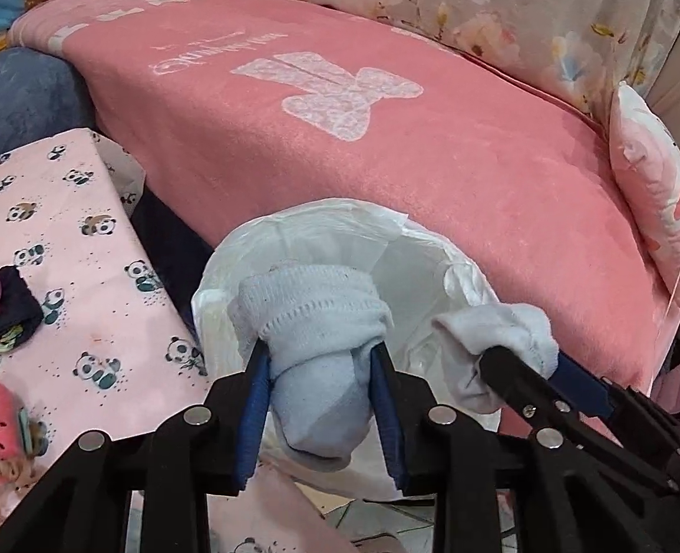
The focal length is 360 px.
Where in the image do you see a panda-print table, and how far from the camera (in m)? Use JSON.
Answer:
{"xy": [92, 293], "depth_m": 0.240}

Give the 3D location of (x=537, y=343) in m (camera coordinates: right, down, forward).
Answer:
(0.096, 0.033, 0.155)

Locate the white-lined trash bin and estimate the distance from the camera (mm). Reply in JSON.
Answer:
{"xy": [410, 235], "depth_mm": 345}

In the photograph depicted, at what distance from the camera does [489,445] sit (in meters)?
0.068

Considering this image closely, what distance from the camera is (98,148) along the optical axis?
40.8 centimetres

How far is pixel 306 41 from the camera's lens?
0.569m

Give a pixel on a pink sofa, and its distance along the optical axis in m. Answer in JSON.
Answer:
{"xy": [433, 152], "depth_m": 0.416}

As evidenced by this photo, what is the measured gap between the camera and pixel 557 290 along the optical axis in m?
0.334

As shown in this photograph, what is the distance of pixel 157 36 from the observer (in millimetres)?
473

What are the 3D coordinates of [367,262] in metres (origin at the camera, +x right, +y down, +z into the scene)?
(0.029, -0.015, 0.382)

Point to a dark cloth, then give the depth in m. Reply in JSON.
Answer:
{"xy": [7, 310], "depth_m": 0.174}

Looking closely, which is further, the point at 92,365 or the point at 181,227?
the point at 181,227

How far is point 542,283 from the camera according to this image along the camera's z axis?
335 mm

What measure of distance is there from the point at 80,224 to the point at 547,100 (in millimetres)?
970

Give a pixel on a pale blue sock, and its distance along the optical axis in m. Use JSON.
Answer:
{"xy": [316, 341], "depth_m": 0.105}

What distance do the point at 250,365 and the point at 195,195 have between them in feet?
1.467

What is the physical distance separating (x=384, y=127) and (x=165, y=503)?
443 mm

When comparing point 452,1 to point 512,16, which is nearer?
point 512,16

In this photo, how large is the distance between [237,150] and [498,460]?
411mm

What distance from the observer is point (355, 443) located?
107 millimetres

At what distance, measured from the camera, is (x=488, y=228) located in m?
0.357

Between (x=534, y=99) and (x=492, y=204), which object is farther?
(x=534, y=99)
